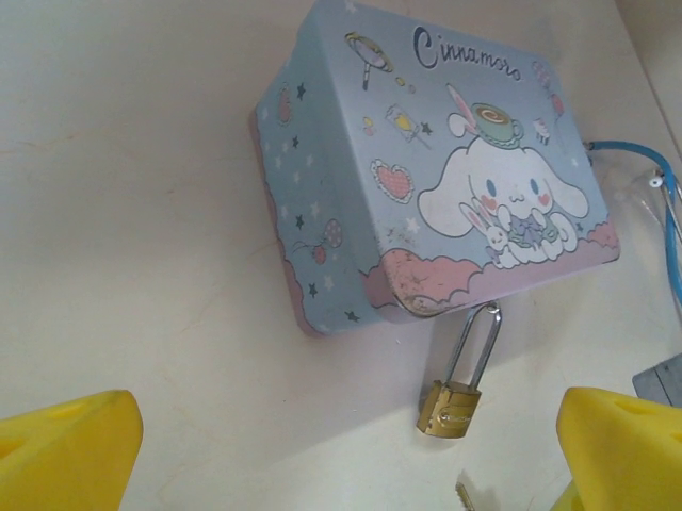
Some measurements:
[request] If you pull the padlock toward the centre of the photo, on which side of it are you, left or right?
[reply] left
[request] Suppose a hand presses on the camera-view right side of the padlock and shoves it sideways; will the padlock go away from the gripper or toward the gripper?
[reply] toward the gripper
